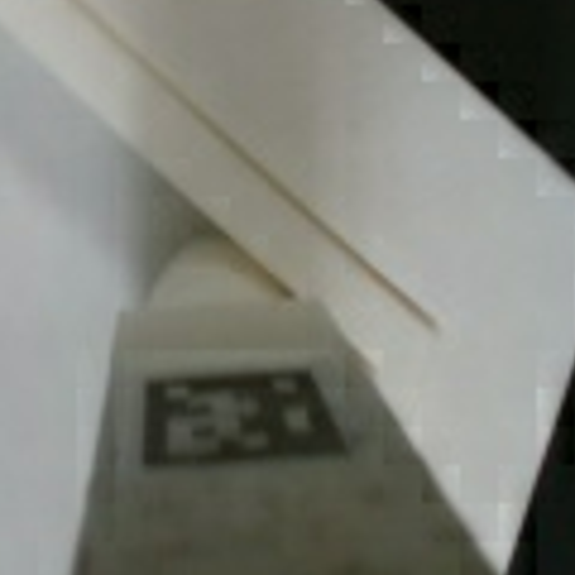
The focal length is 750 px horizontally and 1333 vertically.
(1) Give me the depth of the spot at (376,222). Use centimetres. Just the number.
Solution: 12.0
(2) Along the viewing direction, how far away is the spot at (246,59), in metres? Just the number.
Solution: 0.115
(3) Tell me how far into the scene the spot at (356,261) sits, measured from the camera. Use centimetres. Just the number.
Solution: 12.1
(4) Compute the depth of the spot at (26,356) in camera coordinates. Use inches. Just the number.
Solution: 5.5
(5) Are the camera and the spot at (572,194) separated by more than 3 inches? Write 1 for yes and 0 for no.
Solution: 1
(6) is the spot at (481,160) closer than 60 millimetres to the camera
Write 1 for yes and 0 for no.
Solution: 0
